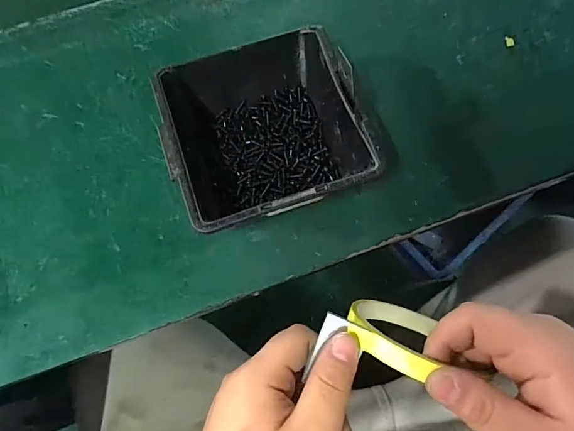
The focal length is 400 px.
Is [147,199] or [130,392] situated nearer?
[147,199]

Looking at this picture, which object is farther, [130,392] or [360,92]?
[130,392]

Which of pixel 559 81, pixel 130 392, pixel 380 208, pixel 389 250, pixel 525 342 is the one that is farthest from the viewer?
pixel 389 250

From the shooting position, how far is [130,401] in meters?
0.39

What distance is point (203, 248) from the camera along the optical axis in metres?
0.28

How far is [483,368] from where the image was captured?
21.0 centimetres

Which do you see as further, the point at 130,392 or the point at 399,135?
the point at 130,392

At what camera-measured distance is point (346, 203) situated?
29.4cm

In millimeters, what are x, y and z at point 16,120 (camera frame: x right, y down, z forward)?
(-214, -75, 314)

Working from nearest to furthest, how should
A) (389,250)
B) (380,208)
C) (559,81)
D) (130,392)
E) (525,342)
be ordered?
(525,342)
(380,208)
(559,81)
(130,392)
(389,250)

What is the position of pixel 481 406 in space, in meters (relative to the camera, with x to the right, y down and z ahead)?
(0.092, 0.090, 0.187)

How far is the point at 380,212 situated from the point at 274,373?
140mm

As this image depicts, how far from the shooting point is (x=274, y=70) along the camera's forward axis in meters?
0.30

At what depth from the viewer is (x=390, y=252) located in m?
0.92

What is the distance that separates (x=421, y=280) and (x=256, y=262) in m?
0.71

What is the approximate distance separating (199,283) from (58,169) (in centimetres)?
14.0

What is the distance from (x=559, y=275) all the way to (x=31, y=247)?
520 millimetres

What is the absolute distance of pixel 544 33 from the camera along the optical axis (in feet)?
1.10

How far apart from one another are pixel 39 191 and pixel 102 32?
145 millimetres

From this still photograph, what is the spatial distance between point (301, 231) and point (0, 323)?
21.5 centimetres

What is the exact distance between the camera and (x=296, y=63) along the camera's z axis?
0.30 m

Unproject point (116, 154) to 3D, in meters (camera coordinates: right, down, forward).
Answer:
(-0.131, -0.047, 0.306)

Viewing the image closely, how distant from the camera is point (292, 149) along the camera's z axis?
292 millimetres
